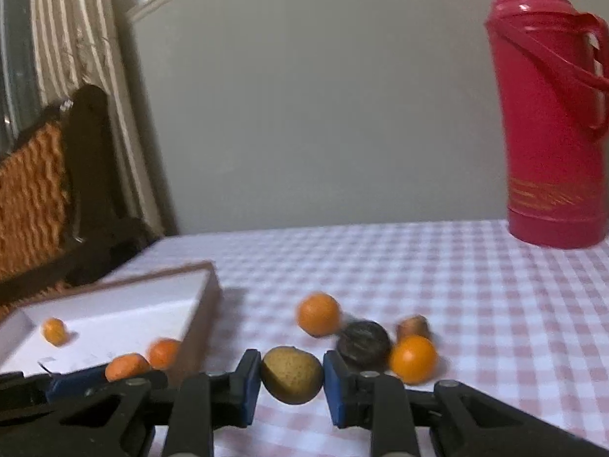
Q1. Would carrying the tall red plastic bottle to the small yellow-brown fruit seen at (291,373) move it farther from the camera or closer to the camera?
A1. Closer

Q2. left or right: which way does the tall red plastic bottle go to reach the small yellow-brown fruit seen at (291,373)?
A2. Left

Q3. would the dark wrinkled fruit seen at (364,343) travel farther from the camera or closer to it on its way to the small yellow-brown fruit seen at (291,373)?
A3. Closer

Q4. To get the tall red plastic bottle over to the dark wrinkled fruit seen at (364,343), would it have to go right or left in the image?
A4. Left

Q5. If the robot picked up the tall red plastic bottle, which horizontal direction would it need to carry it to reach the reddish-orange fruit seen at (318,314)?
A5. Left

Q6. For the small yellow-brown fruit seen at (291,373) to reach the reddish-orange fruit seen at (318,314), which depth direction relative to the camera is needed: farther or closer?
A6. Farther

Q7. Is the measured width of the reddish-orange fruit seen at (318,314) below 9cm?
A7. Yes

